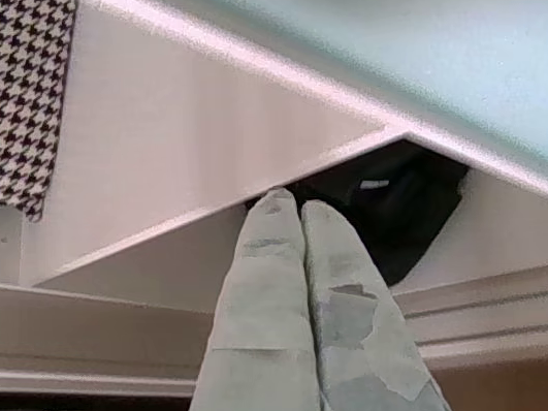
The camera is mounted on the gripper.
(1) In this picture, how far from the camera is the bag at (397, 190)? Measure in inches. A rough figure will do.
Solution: around 36 in
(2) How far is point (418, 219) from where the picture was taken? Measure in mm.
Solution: around 892 mm
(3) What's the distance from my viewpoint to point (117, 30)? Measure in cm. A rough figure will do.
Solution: around 73 cm
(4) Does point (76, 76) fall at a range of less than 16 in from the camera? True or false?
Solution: false
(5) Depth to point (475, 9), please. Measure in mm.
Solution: around 168 mm
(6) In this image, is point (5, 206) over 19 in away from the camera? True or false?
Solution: true
